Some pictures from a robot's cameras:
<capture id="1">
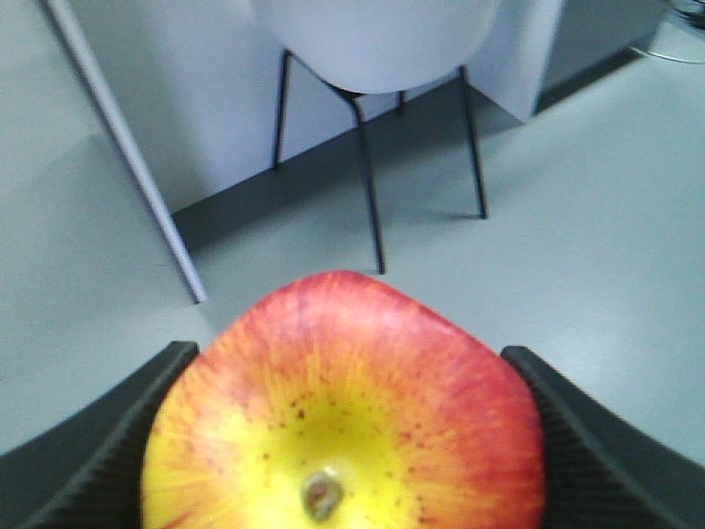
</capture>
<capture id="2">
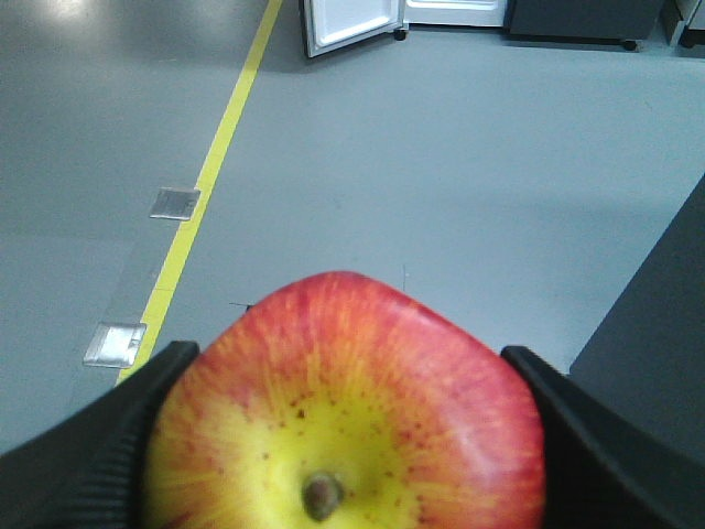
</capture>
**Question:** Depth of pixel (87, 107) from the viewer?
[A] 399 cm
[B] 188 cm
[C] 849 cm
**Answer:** [B]

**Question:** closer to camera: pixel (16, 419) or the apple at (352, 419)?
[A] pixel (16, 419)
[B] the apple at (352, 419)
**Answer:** [B]

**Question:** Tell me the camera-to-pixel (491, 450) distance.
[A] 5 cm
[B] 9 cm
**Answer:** [B]

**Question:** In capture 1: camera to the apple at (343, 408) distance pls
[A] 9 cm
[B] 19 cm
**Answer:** [A]

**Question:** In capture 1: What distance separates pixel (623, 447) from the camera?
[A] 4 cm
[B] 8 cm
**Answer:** [B]

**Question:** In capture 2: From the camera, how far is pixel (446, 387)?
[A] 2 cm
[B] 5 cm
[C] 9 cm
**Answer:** [C]

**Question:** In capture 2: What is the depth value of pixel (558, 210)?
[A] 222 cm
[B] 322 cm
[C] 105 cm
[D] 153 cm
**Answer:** [D]

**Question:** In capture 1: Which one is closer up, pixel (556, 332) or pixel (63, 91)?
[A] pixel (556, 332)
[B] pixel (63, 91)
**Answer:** [A]

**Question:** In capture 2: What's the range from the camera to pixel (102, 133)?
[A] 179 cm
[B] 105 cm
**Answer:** [A]

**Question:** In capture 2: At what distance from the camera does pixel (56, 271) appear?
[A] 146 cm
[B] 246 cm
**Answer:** [A]

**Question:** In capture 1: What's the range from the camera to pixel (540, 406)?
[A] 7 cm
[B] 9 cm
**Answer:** [B]

